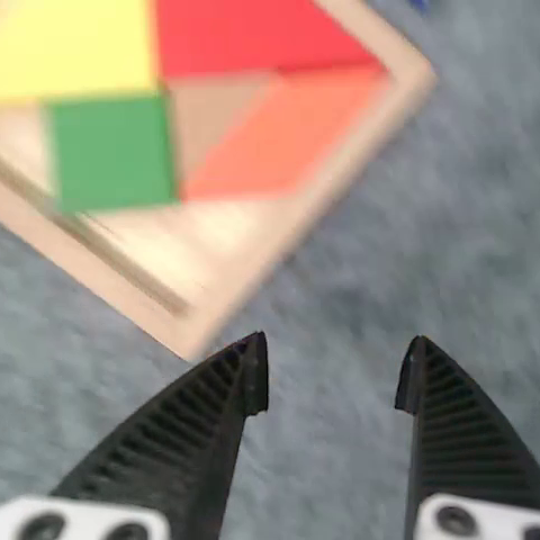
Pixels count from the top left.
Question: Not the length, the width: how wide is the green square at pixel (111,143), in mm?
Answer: Just about 34 mm.

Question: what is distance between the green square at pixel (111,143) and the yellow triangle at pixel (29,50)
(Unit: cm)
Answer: I get 3.7 cm.

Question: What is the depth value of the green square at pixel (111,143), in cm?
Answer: Its depth is about 15.3 cm.

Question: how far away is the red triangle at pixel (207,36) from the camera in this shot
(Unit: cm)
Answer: Somewhere near 15.3 cm.

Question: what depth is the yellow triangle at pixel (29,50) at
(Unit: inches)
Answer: Depth: 6.0 in.

